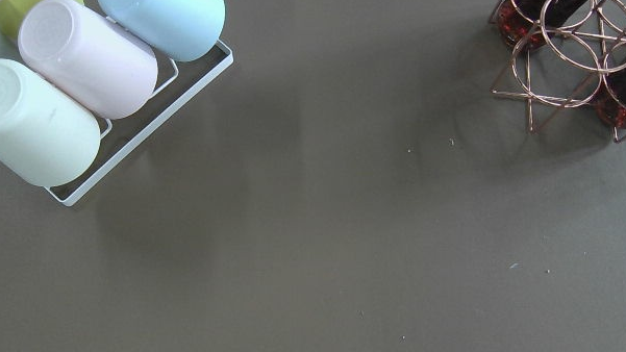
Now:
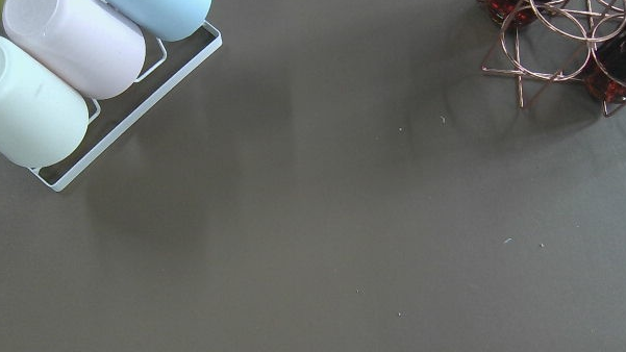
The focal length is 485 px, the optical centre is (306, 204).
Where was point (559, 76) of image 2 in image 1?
[570, 102]
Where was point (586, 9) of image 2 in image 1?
[599, 33]
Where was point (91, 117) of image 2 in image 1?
[102, 133]
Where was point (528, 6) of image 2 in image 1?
[539, 32]
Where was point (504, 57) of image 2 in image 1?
[514, 81]
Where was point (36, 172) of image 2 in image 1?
[48, 188]
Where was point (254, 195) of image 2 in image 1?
[262, 214]
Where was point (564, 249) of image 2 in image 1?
[570, 276]
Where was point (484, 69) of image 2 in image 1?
[494, 91]
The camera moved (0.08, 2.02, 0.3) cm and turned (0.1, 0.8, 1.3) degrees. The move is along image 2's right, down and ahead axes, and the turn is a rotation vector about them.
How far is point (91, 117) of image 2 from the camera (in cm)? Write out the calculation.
In image 1: (102, 133)
Lens distortion: small
Without the rotation = (102, 133) rotated by (-0.1, -0.8, -1.3) degrees = (92, 138)
Parallax in y = 138 - 117 = 21 px
Pixels from centre = 138 - 204 = -66 px
Depth = (focal length * move down - pixels from centre * move ahead) / parallax = (485 * 2.02 - (-66) * 0.3) / 21 = (979.7 - (-19.8)) / 21 = 999.5 / 21 = 47.6 cm
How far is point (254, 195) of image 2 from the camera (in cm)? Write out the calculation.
In image 1: (262, 214)
Lens distortion: small
Without the rotation = (262, 214) rotated by (-0.1, -0.8, -1.3) degrees = (255, 216)
Parallax in y = 216 - 195 = 21 px
Pixels from centre = 216 - 204 = 12 px
Depth = (focal length * move down - pixels from centre * move ahead) / parallax = (485 * 2.02 - 12 * 0.3) / 21 = (979.7 - 3.6) / 21 = 976.1 / 21 = 46.5 cm
